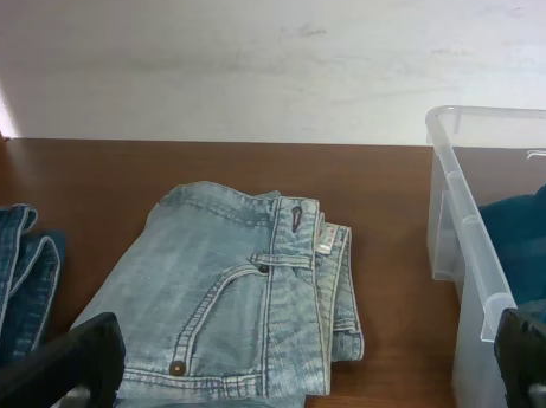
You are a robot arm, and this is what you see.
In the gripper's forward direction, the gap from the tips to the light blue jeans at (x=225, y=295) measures 16 cm.
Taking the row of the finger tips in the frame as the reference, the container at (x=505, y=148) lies above it.
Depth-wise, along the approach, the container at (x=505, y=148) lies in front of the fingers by 27 cm.
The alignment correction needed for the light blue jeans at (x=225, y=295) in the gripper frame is 7 cm to the left and 13 cm down.
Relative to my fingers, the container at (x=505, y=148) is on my right.
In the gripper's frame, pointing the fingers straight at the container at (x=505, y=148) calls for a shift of 18 cm to the right and 5 cm down.
